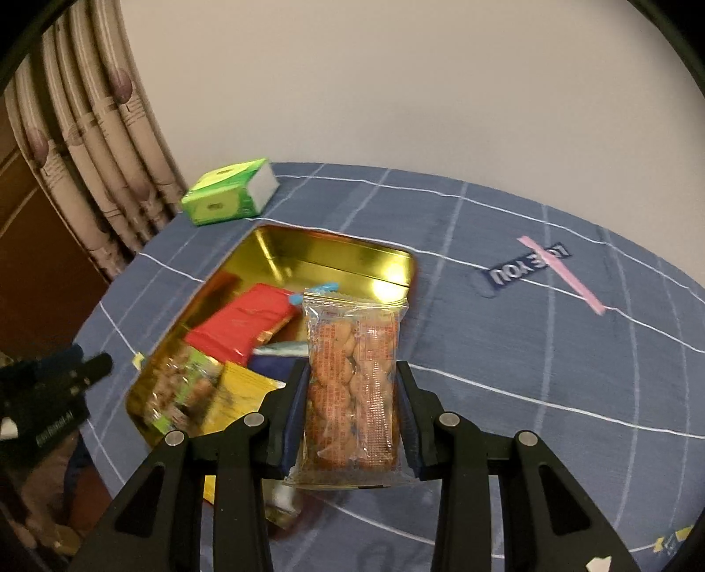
Which of these two is further from the camera: the snack pack at pixel (353, 387), point (580, 366)? Use a full sentence.
Answer:
Checking the snack pack at pixel (353, 387) against point (580, 366), the farther from the camera turns out to be point (580, 366).
I'd like the distance from the camera to point (290, 391). Use a full sentence.
Answer:
From where the picture was taken, point (290, 391) is about 9.3 cm away.
How far into the scene is point (303, 277), counting from the camera? Use a full sentence.
Answer:
The camera is separated from point (303, 277) by 28.1 cm.
Depth of point (525, 352) from the viewer? Use a full sentence.
Answer:
Point (525, 352) sits 19.5 cm from the camera.
What is the depth value of point (135, 238)? Use a full sentence.
Answer:
Relative to the camera, point (135, 238) sits at a depth of 65.3 cm.
